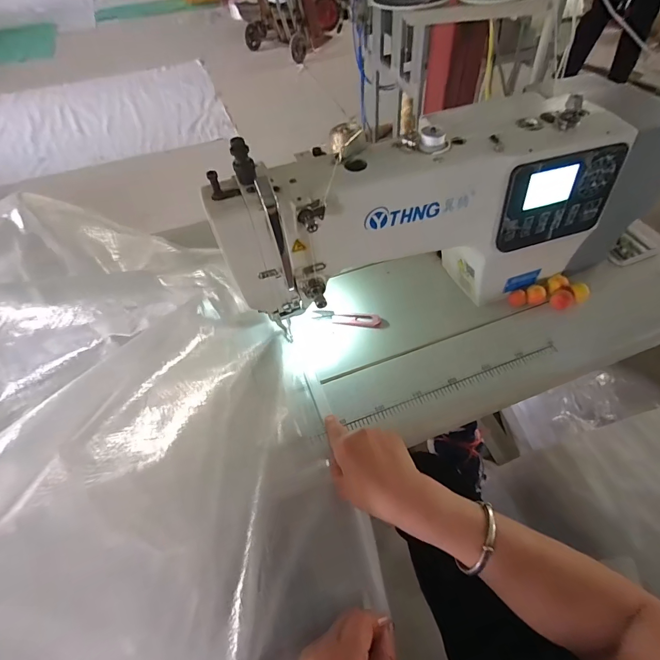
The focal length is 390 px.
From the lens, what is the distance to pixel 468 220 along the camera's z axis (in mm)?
444

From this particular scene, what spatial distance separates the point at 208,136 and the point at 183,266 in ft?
7.082

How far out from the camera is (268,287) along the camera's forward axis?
423mm

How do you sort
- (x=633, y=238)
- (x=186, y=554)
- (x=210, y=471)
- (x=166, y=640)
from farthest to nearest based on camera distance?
1. (x=633, y=238)
2. (x=210, y=471)
3. (x=186, y=554)
4. (x=166, y=640)

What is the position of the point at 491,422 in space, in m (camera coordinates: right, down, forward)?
(0.478, 0.274, 1.085)

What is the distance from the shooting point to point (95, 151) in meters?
2.321

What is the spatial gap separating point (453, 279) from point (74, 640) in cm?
56.6

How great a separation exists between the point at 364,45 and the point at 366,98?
0.685 ft

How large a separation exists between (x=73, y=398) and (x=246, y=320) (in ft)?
0.720

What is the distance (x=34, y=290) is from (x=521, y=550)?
2.113ft

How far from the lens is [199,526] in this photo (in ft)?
1.160

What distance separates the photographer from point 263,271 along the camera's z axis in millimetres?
404

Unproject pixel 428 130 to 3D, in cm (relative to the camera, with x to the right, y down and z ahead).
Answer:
(9.9, -19.6, 39.1)

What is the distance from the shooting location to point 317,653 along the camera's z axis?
289 millimetres

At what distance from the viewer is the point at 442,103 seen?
1.038 metres

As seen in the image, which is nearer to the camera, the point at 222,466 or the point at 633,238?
the point at 222,466

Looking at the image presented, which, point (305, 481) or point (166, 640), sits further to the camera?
point (305, 481)

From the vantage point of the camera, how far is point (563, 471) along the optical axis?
0.671 metres

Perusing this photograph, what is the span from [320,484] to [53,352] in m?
0.355

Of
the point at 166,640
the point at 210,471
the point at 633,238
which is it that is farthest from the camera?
the point at 633,238

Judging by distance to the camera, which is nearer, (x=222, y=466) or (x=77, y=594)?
(x=77, y=594)

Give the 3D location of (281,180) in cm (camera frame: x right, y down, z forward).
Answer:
(-4.5, -14.1, 38.6)

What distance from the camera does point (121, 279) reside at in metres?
0.541
